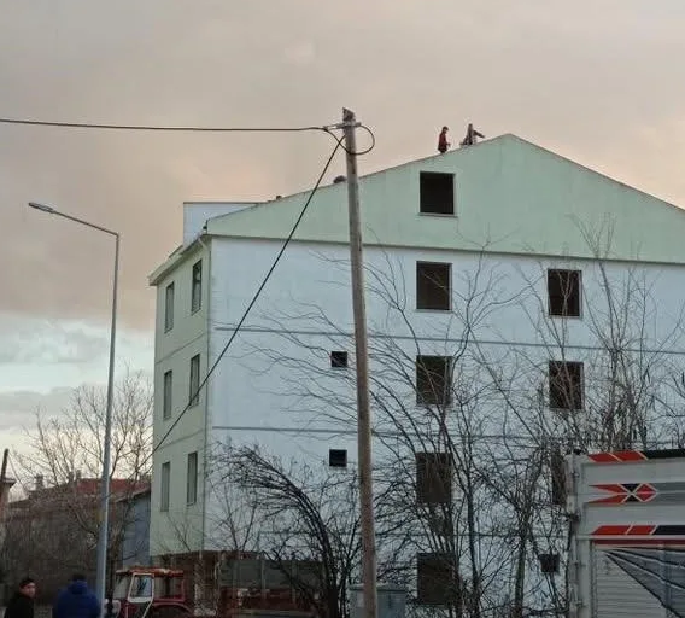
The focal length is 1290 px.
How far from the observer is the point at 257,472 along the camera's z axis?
801 inches

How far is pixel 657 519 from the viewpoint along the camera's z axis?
11.3 m

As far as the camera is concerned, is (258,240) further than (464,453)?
Yes

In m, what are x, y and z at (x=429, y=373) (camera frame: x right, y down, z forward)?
(1.64, 1.21, 24.18)

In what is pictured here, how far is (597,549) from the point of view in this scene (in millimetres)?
11799

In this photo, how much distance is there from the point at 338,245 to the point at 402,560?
18305 mm

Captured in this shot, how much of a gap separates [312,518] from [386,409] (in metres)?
4.11

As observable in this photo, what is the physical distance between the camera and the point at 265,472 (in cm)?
2018

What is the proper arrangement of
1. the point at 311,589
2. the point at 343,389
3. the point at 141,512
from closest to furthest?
the point at 311,589
the point at 343,389
the point at 141,512

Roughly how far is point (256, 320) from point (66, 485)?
83.1 feet

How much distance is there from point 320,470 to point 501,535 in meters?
16.8

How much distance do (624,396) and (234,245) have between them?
63.6 ft

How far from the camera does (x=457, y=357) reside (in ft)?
78.8

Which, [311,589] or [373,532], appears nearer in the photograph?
[373,532]

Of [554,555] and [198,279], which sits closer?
[554,555]

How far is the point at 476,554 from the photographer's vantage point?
23359mm

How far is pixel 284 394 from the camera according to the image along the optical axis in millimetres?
38441

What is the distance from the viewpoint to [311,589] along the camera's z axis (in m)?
19.2

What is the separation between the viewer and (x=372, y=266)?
1495 inches

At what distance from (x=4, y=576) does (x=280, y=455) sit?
102 ft

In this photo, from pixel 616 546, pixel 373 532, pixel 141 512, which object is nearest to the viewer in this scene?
pixel 616 546

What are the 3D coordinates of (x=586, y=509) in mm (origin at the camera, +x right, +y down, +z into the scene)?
(2282, 1876, 11994)

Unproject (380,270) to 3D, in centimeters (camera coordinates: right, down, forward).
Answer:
(112, -112, 3816)
